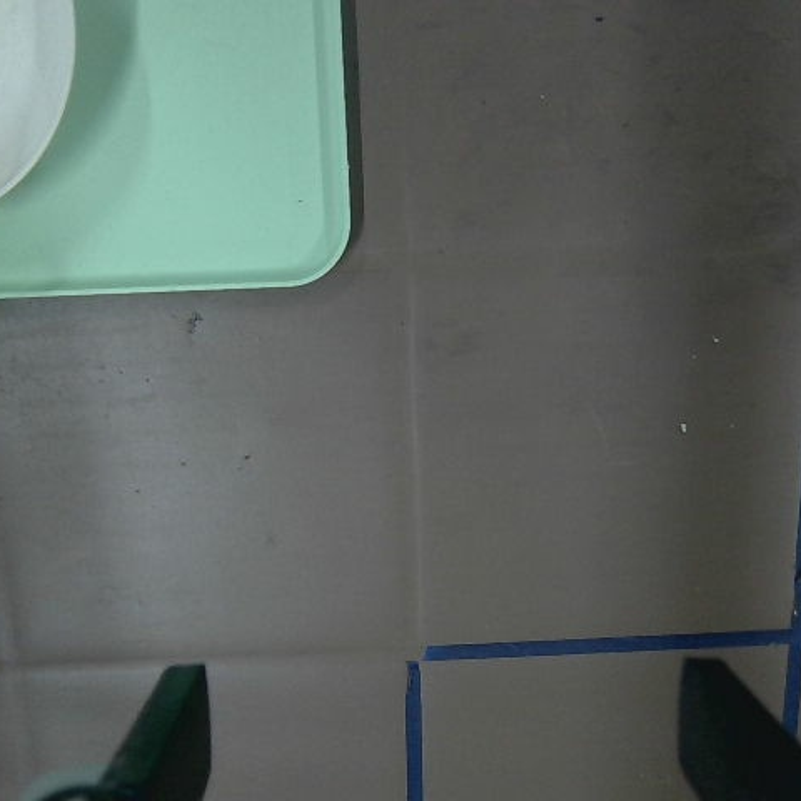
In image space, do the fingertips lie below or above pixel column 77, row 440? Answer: below
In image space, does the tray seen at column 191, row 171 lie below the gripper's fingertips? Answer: no
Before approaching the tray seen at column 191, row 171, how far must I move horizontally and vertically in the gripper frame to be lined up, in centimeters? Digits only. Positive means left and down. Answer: [+11.7, -15.5]
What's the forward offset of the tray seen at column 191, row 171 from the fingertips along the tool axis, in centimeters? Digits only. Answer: 27.2
